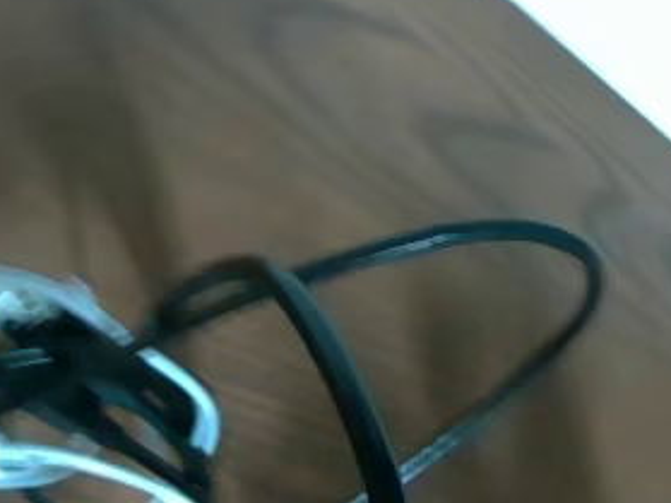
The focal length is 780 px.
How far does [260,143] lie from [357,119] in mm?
57

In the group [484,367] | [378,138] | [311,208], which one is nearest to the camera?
[311,208]

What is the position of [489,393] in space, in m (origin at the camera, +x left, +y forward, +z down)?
(-0.083, 0.415, 0.077)

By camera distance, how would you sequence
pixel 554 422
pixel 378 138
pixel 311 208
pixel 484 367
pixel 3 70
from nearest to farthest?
1. pixel 3 70
2. pixel 311 208
3. pixel 378 138
4. pixel 484 367
5. pixel 554 422

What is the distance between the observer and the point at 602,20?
0.450 meters

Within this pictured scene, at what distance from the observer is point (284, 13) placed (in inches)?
14.25

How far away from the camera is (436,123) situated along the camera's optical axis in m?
0.411

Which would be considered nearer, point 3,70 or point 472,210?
point 3,70

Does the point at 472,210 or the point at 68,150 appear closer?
the point at 68,150

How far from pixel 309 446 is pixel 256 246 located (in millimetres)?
91

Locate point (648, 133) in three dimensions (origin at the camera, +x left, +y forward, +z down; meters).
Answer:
(-0.217, 0.528, -0.082)

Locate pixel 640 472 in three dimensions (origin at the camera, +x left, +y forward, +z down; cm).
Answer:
(-19.9, 49.0, 14.4)

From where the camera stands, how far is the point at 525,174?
0.449 metres

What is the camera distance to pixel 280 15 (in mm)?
360

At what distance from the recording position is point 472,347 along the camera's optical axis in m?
0.411

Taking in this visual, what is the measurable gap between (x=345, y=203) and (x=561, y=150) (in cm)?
17.0

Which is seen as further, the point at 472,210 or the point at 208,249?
the point at 472,210

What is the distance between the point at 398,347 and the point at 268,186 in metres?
0.102

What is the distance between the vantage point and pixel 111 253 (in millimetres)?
305

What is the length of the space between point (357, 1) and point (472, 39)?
7.9cm

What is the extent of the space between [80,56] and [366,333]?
170 millimetres

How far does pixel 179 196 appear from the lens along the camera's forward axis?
0.323m

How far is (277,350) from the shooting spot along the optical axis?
34.3cm
